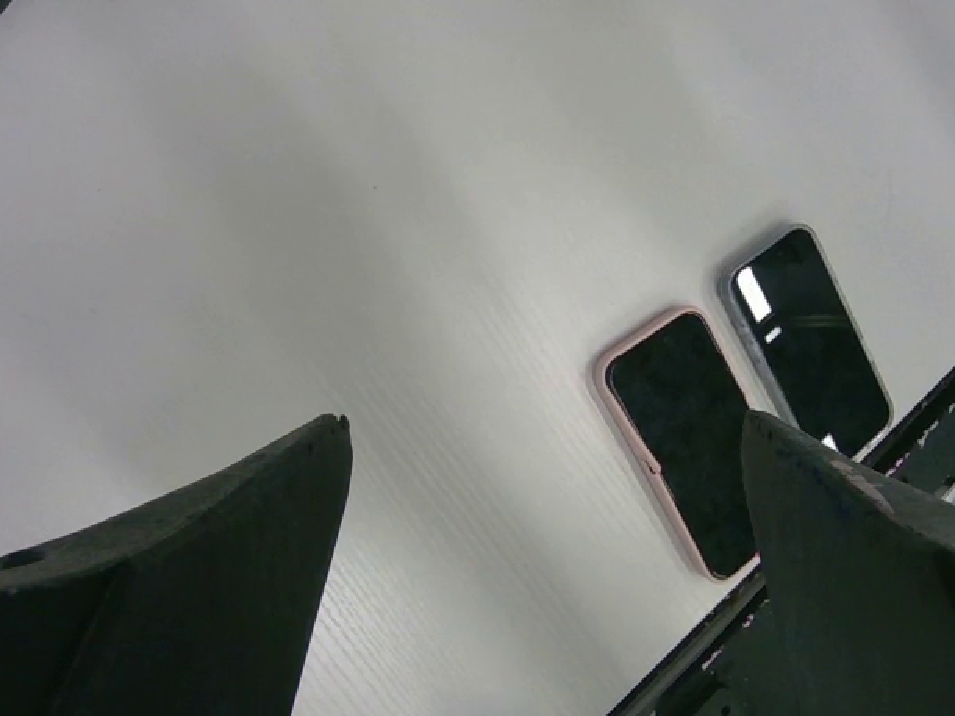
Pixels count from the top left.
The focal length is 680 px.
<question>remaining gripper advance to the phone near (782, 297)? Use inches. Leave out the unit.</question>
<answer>7.6</answer>
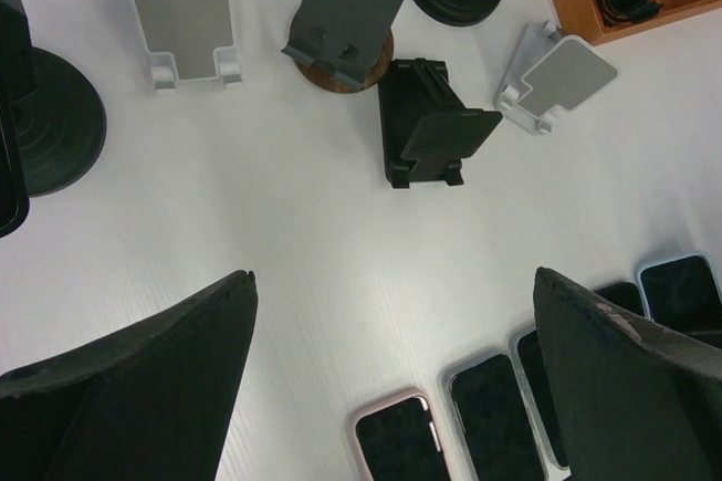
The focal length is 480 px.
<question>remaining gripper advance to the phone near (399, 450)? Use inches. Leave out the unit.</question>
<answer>1.1</answer>
